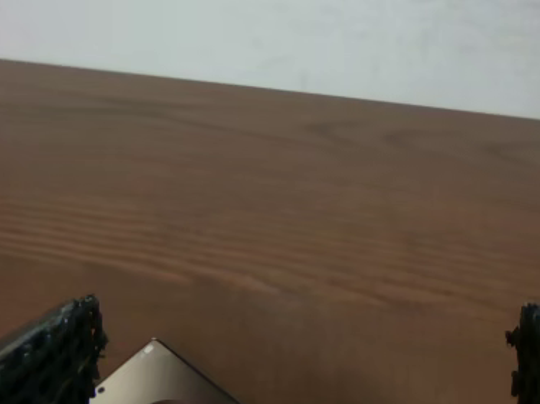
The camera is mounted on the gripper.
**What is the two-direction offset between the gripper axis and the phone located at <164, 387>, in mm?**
80 millimeters to the left / 140 millimeters down.

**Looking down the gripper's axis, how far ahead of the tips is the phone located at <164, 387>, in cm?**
Approximately 10 centimeters.

